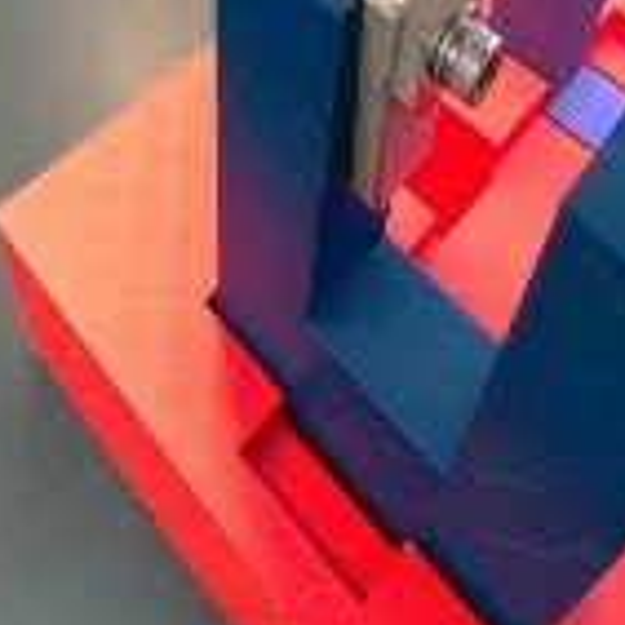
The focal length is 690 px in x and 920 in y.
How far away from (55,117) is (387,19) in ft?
0.741

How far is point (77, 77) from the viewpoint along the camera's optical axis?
308 millimetres

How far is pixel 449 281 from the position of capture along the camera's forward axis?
215mm

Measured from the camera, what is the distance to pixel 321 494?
18.2cm

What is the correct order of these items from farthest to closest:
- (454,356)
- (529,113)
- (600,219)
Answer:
(529,113)
(454,356)
(600,219)

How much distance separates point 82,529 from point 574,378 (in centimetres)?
16.1

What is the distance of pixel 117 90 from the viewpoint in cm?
30.6

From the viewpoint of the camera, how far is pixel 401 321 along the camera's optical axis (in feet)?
0.553

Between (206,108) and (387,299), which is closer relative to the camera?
(387,299)

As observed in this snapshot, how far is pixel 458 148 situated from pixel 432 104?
0.118 meters

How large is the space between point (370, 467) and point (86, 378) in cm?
8.9

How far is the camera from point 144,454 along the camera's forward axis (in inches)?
7.56

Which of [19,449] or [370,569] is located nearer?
[370,569]

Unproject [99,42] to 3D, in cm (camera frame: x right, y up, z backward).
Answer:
(-10.2, 9.7, -32.0)

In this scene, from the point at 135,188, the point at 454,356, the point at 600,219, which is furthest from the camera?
the point at 135,188

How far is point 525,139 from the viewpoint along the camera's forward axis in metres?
0.246

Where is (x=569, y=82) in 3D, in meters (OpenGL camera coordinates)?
(0.096, 0.065, -0.259)

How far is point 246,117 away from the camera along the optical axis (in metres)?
0.142

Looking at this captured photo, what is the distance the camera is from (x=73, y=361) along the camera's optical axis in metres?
0.206

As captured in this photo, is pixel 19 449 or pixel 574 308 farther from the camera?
pixel 19 449

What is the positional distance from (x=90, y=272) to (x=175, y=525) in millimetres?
60

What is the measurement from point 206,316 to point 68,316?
0.038 m

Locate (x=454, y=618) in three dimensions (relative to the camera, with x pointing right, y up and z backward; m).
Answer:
(0.032, -0.051, -0.160)
